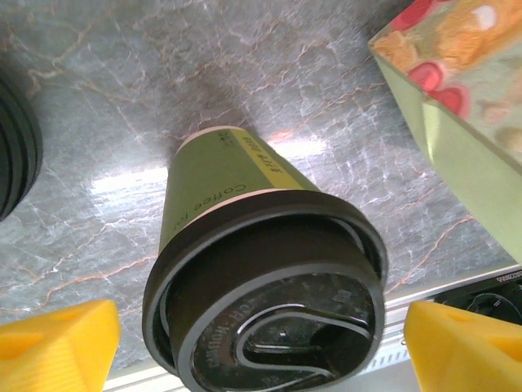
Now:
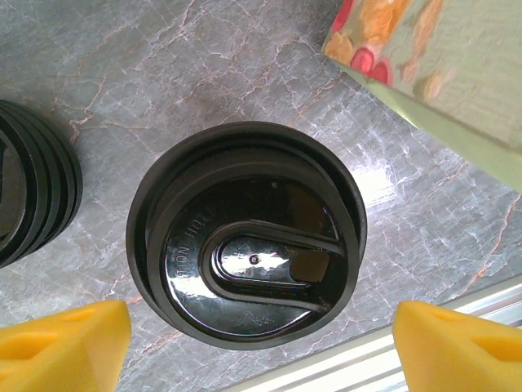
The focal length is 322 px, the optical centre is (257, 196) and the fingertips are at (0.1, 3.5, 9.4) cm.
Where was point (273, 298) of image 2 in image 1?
[289, 365]
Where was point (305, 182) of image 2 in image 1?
[362, 280]
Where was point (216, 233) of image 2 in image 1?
[259, 316]
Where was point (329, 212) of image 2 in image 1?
[369, 301]
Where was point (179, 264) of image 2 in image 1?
[213, 341]
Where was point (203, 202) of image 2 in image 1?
[257, 289]
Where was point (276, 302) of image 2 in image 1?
[290, 368]
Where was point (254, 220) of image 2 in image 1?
[301, 305]
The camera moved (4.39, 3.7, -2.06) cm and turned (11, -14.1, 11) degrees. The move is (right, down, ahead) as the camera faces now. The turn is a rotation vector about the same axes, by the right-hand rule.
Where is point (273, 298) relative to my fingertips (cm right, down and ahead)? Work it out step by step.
Match in image 1: (289, 365)
Lens distortion: small
With the camera's turn undone = (289, 365) rotated by (-11, 14.1, -11) degrees = (430, 451)
Disparity in x = 430 - 273 = 157 px
Pixels from centre = 430 - 257 = 173 px
Depth = (focal length × move right - pixels from centre × move ahead) / disparity = (322 × 4.39 - 173 × (-2.06)) / 157 = (1413.58 - (-356.38)) / 157 = 1769.96 / 157 = 11.3 cm
Right of the camera = (x - centre x) × depth / focal length = (273 - 257) × 11.3 / 322 = 0.6 cm
Down from the camera = (y - centre y) × depth / focal length = (298 - 196) × 11.3 / 322 = 3.6 cm
From the fingertips = (right, down, depth) - fingertips = (0.6, 3.6, 11.3) - (0.1, 3.5, 9.4) = (0.5, 0.1, 1.9) cm
Between the fingers? no
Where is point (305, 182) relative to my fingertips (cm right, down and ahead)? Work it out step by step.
Match in image 1: (362, 280)
Lens distortion: small
With the camera's turn undone = (362, 280) rotated by (-11, 14.1, -11) degrees = (496, 332)
Disparity in x = 496 - 305 = 191 px
Pixels from centre = 496 - 257 = 239 px
Depth = (focal length × move right - pixels from centre × move ahead) / disparity = (322 × 4.39 - 239 × (-2.06)) / 191 = (1413.58 - (-492.34)) / 191 = 1905.92 / 191 = 10.0 cm
Right of the camera = (x - centre x) × depth / focal length = (305 - 257) × 10.0 / 322 = 1.5 cm
Down from the camera = (y - centre y) × depth / focal length = (182 - 196) × 10.0 / 322 = -0.4 cm
From the fingertips = (right, down, depth) - fingertips = (1.5, -0.4, 10.0) - (0.1, 3.5, 9.4) = (1.4, -3.9, 0.6) cm
Between the fingers? no
